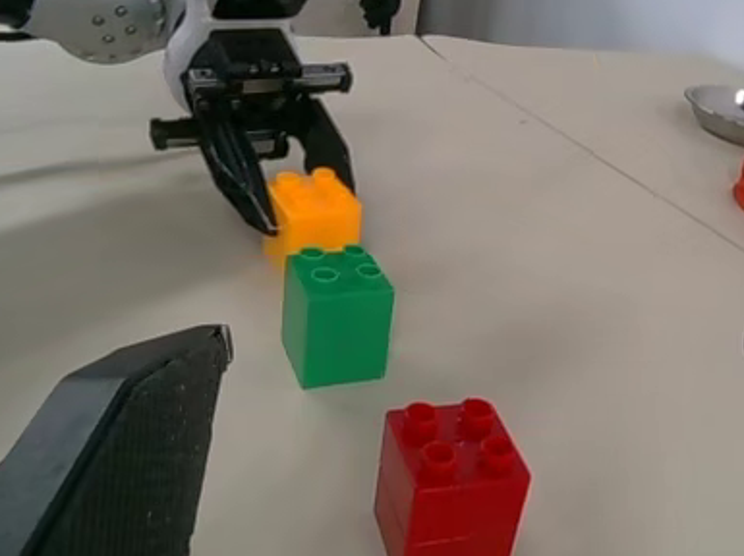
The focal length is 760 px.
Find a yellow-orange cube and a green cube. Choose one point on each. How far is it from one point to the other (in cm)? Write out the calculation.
Yellow-orange cube: pixel (317, 207), depth ≈ 31.7 cm
Green cube: pixel (339, 294), depth ≈ 25.9 cm
Difference in the image plane ≈ 4.0 cm
Depth difference = 31.7 - 25.9 = 5.8 cm
Total distance = √(difference in the image plane² + depth difference²) = √(4.0² + 5.8²) = 7.0 cm
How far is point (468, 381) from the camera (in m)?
0.291
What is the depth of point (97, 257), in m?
0.326
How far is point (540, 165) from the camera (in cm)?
51.7
